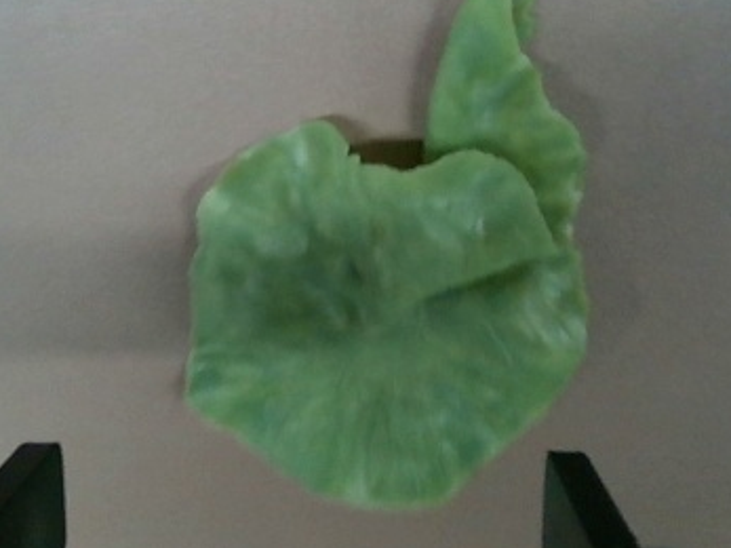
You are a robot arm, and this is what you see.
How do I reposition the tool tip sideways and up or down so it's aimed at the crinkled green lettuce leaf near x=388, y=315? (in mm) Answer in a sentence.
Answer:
That's 19 millimeters to the right and 21 millimeters up.
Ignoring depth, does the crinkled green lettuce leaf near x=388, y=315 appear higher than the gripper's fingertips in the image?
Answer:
Yes.
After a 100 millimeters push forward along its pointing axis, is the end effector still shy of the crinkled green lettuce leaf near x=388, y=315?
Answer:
No.
